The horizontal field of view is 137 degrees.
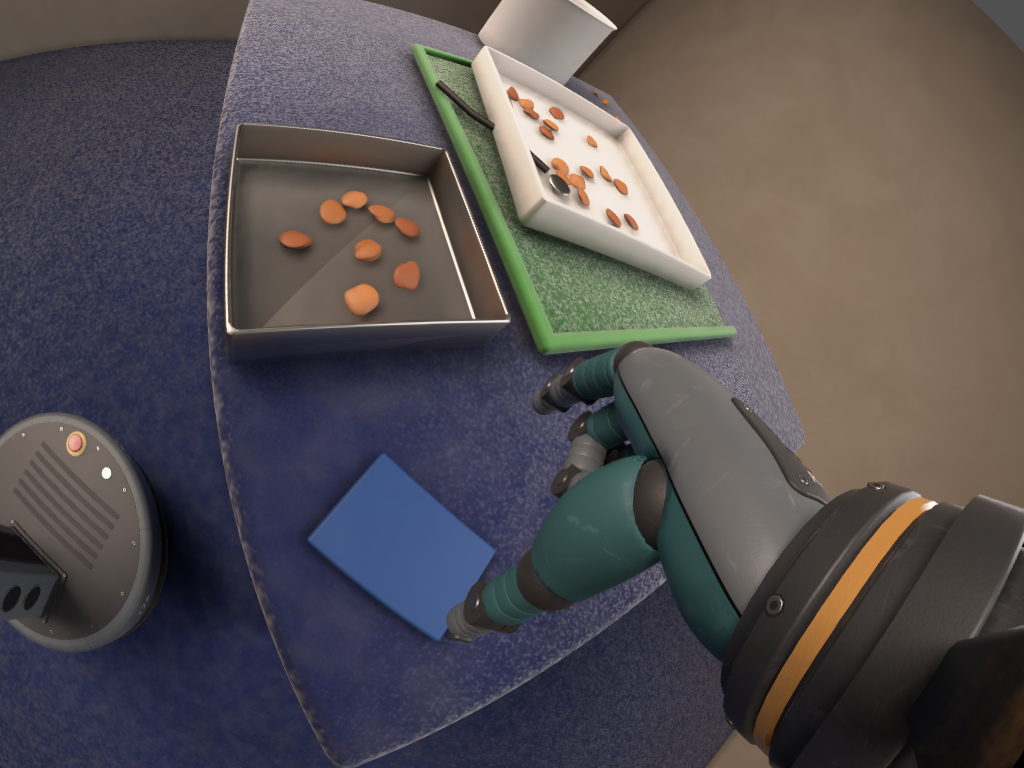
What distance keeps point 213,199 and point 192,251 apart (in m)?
0.921

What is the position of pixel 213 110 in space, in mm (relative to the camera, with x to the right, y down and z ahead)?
(-1162, -1064, 1135)

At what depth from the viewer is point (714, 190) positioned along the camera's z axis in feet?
6.149

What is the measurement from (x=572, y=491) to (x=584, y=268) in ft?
1.570

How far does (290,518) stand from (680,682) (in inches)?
65.64

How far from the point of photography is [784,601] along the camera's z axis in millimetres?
50

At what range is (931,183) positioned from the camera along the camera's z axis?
1.021 metres

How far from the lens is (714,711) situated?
129.8cm

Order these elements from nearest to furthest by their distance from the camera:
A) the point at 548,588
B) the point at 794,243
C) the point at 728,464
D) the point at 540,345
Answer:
the point at 728,464, the point at 548,588, the point at 540,345, the point at 794,243

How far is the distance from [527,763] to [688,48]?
324.4cm

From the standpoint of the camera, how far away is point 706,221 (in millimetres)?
1947

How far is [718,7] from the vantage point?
1524 mm

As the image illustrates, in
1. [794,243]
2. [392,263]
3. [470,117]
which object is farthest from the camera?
[794,243]

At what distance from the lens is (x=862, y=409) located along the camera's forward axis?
145.0 cm

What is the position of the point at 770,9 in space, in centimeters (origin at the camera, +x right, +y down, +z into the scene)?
(134.5, -194.8, 131.4)

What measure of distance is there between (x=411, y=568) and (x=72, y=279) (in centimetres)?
126.9

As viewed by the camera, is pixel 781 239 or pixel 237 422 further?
pixel 781 239

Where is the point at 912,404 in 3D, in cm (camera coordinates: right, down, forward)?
(170.9, 8.7, 125.6)

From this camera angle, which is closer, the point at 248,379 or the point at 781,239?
the point at 248,379

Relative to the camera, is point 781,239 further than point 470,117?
Yes

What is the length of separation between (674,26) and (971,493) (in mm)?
2860

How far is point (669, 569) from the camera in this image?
7.9cm

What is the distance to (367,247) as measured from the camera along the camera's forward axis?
37.0cm
